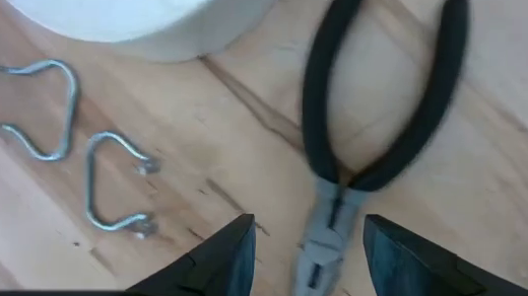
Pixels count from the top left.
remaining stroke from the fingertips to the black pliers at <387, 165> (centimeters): 2
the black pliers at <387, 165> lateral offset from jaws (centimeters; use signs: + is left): -3
